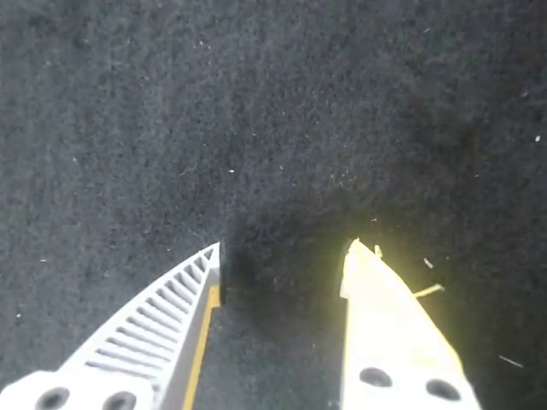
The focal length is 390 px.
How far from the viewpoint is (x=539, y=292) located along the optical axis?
11.8 centimetres

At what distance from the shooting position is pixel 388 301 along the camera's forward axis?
3.70 inches

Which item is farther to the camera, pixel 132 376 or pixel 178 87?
pixel 178 87

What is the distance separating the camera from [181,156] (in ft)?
0.417

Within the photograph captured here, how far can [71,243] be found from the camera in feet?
0.435

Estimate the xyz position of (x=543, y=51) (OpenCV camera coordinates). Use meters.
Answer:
(0.083, -0.044, 0.114)

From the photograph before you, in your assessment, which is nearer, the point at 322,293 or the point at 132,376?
the point at 132,376

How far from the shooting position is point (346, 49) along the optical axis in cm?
12.0

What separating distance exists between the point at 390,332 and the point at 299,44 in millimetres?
87

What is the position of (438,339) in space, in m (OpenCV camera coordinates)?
(0.037, 0.030, 0.082)

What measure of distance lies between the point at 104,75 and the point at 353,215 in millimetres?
93

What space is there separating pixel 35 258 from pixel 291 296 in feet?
0.290

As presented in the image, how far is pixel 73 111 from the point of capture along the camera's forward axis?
0.426 ft

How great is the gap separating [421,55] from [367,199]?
0.152 ft

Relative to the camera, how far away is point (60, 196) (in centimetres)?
13.2

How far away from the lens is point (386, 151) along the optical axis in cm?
12.0

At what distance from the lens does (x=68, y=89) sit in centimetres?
13.0

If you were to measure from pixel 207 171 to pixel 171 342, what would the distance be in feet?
0.189

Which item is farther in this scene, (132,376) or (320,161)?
(320,161)

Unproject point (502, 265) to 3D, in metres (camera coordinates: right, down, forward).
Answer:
(0.072, 0.020, 0.118)

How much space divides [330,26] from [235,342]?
0.105 metres
